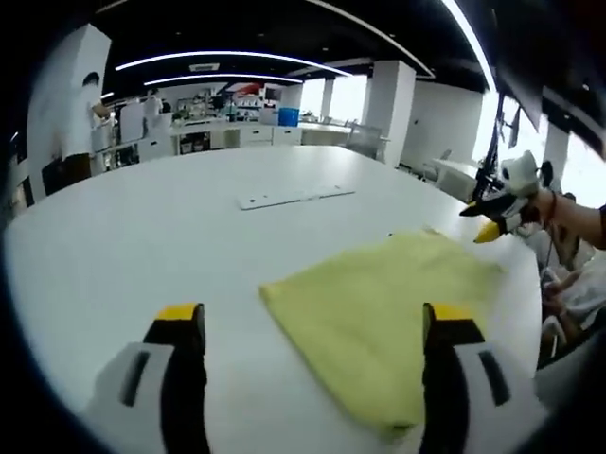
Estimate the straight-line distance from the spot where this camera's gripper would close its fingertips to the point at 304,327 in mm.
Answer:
74

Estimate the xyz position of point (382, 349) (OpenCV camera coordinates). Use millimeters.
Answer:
(69, 125, 158)

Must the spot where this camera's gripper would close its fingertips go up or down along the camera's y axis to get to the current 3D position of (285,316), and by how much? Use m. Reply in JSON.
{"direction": "down", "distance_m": 0.046}

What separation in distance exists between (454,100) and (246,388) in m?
5.688

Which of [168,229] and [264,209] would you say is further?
[264,209]

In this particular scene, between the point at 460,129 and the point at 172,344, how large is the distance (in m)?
5.438

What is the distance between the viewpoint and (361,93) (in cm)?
486.4

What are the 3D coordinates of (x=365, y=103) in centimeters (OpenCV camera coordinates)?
(151.1, -338.5, 483.6)

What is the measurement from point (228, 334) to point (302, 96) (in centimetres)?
756.6

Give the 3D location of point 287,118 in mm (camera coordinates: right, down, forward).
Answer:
(-328, -1382, 2401)

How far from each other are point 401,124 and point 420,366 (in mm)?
4882

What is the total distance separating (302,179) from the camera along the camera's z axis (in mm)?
557

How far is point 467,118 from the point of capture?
3.180 meters

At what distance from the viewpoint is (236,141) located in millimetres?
2161

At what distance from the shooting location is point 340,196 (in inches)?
18.98

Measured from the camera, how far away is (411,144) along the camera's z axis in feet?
15.052

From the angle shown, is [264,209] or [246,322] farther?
[264,209]

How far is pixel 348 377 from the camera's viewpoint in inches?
5.16

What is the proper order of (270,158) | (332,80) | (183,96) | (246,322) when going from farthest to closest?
(332,80) → (183,96) → (270,158) → (246,322)

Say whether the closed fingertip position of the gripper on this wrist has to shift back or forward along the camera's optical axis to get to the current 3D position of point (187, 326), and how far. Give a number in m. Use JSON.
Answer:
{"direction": "back", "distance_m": 0.056}

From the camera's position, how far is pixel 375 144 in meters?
2.605

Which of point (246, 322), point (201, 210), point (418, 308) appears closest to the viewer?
point (246, 322)

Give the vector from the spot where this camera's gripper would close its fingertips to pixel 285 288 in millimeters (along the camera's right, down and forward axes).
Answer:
(-28, 25, 96)

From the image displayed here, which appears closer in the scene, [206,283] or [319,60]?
[206,283]

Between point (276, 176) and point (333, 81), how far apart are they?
6.799 metres

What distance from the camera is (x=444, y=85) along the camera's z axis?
10.858ft

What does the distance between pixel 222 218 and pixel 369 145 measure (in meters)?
2.741
